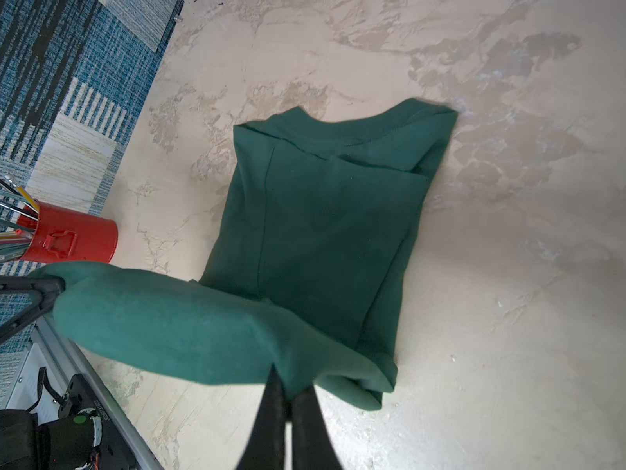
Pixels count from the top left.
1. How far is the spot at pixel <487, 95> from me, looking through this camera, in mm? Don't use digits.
two hundred fifty-four millimetres
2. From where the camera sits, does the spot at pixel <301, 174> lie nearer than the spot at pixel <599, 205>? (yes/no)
no
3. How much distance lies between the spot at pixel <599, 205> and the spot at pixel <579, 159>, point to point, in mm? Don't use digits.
thirty-five millimetres
